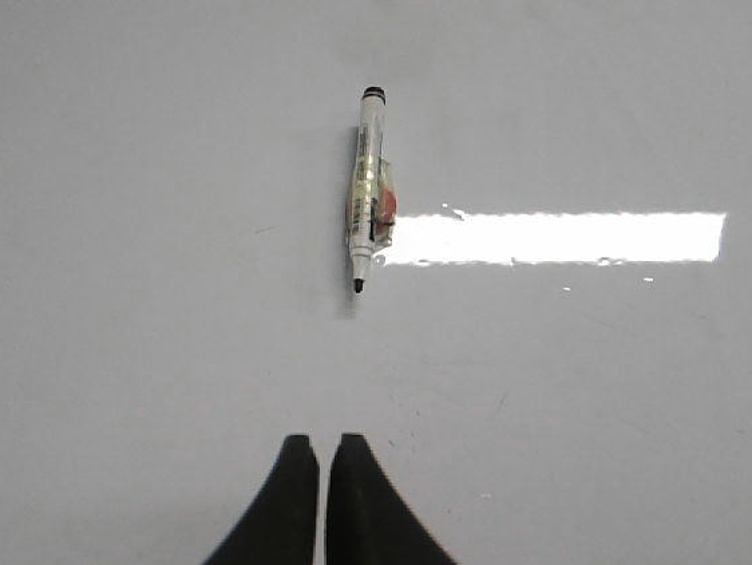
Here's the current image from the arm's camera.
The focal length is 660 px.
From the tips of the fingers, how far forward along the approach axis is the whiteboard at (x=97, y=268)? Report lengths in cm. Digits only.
28.5

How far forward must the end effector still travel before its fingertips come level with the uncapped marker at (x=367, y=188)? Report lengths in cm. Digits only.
28.8

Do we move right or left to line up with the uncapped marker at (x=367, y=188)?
right

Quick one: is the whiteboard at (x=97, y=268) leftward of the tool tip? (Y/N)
Y.

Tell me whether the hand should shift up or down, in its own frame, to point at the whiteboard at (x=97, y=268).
down

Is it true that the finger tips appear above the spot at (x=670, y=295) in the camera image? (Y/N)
N.

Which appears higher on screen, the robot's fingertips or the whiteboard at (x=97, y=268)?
The whiteboard at (x=97, y=268).

